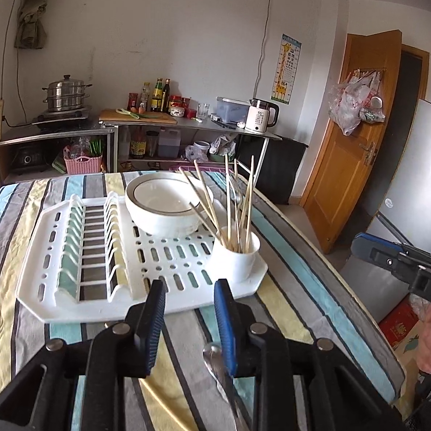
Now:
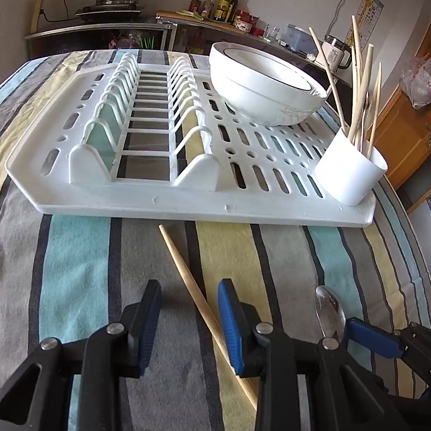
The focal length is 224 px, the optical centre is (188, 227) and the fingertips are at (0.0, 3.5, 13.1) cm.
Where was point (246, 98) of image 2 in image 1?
[152, 228]
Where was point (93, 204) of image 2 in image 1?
[70, 316]
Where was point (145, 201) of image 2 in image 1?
[96, 313]
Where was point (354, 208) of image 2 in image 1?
[244, 282]
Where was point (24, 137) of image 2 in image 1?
[21, 275]
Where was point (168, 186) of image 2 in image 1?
[106, 303]
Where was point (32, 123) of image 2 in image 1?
[23, 264]
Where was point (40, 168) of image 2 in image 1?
[36, 296]
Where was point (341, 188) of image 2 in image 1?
[230, 272]
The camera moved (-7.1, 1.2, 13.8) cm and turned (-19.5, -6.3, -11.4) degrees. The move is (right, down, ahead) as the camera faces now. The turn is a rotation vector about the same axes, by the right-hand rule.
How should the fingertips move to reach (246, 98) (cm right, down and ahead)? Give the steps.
Match in image 1: (152, 228)
Lens distortion: too large to triangulate
Estimated depth ≈ 20.1 cm
Right of the camera ≈ 6.1 cm
Down from the camera ≈ -13.6 cm
Offset = (right, down, depth) − fingertips = (6.1, -13.6, 20.1) − (0.0, 3.5, 13.1) = (6.1, -17.1, 7.0) cm
Between the fingers? no
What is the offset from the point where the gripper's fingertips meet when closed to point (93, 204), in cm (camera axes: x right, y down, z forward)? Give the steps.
Match in image 1: (70, 316)
Lens distortion: too large to triangulate
Estimated depth ≈ 13.9 cm
Right of the camera ≈ -6.3 cm
Down from the camera ≈ -1.6 cm
Offset = (right, down, depth) − fingertips = (-6.3, -1.6, 13.9) − (0.0, 3.5, 13.1) = (-6.3, -5.1, 0.8) cm
Between the fingers? no
